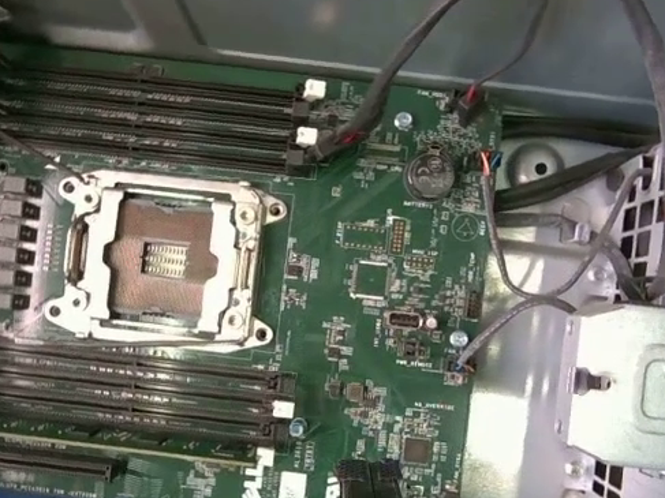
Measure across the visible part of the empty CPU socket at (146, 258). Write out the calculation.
Real size ≈ 8.4 cm
Edge pixels: (66, 250), (256, 270)
Size in the image = √((256 − 66)² + (270 − 250)²) = 191 px
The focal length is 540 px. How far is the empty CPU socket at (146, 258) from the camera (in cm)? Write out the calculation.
Depth = focal length × real size / size in the image = 540 × 8.4 / 191 = 23.7 cm
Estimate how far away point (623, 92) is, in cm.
23.2
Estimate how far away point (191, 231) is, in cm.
23.9
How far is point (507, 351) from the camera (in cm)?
25.9
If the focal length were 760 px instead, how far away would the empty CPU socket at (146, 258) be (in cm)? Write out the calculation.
Depth = focal length × real size / size in the image = 760 × 8.4 / 191 = 33.4 cm
